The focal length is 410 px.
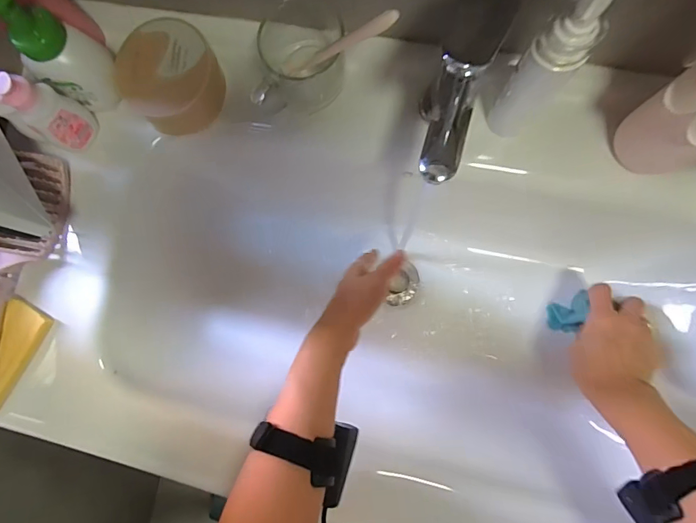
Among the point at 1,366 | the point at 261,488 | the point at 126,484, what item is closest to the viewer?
the point at 261,488

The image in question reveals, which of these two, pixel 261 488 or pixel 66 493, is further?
pixel 66 493

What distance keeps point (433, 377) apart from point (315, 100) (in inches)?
14.08

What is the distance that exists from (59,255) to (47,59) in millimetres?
204

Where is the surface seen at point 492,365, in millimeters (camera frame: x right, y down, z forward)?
(175, 129, 529)

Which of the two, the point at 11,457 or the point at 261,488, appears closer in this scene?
the point at 261,488

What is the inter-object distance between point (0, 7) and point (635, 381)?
654 millimetres

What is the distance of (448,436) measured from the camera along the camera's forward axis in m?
0.495

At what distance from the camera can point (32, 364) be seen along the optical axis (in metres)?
0.424

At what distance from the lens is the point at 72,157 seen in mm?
449

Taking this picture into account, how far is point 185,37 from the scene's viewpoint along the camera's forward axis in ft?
1.378

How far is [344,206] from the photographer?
1.786 feet

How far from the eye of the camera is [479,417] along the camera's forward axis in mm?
505

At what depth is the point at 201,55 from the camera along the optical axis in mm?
421

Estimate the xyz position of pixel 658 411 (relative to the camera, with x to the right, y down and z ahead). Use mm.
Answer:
(266, 131, 385)

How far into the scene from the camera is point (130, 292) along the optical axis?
458 millimetres

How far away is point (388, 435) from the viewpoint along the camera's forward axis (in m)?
0.486

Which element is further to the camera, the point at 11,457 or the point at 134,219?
the point at 11,457

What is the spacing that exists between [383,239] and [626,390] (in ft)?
0.991

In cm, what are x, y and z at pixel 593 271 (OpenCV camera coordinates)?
(28.3, 1.3, 51.8)

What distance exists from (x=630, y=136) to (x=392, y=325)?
1.025ft

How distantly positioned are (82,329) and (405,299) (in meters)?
0.393

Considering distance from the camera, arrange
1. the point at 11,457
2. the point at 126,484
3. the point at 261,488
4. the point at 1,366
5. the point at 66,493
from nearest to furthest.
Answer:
the point at 261,488 → the point at 1,366 → the point at 11,457 → the point at 66,493 → the point at 126,484
